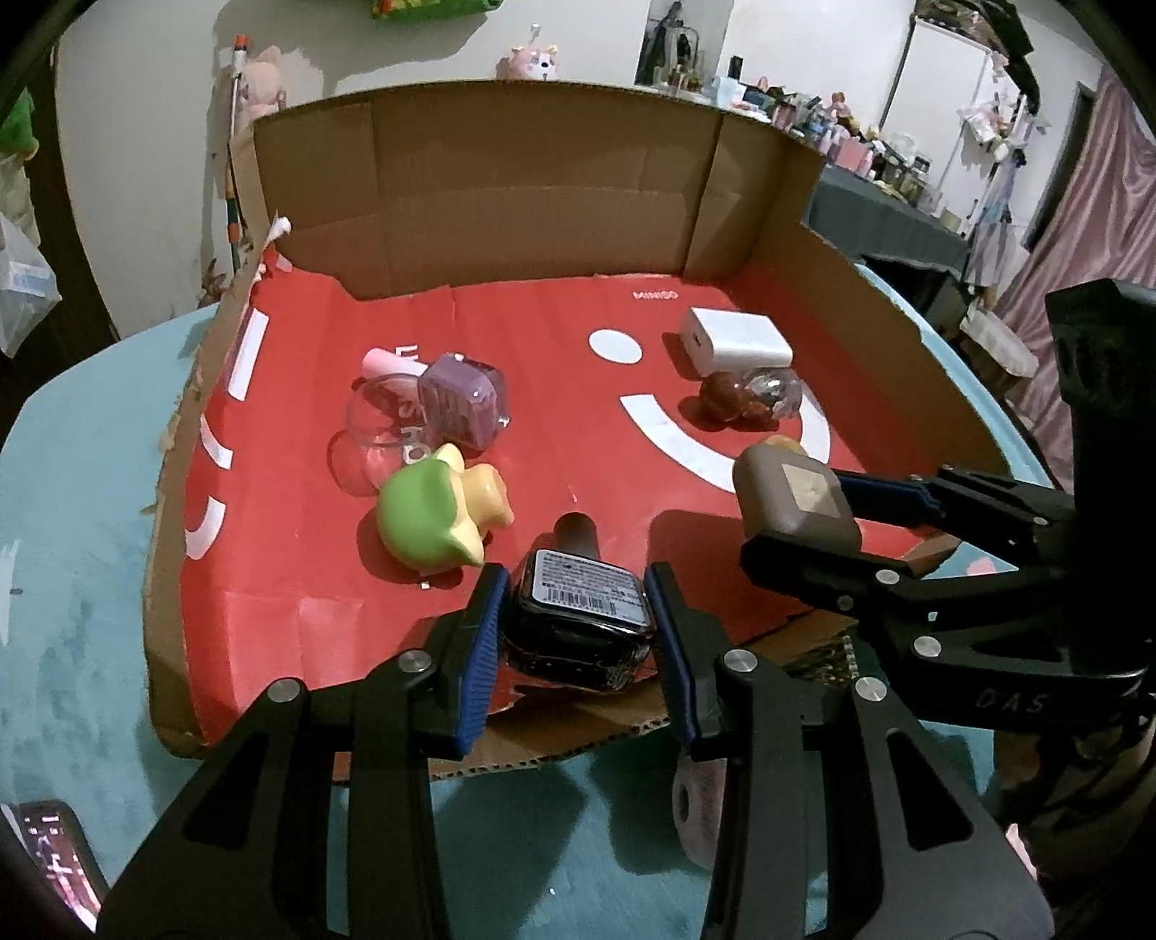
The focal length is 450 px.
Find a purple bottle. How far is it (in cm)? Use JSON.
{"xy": [463, 398], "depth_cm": 17.4}
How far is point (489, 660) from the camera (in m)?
0.09
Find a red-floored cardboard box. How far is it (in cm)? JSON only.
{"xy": [550, 174], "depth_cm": 22.9}
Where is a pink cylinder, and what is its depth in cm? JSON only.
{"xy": [698, 810], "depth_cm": 9.5}
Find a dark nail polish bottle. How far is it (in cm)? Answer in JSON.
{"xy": [579, 615], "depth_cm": 9.5}
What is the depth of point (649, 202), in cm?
26.2
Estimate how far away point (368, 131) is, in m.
0.17
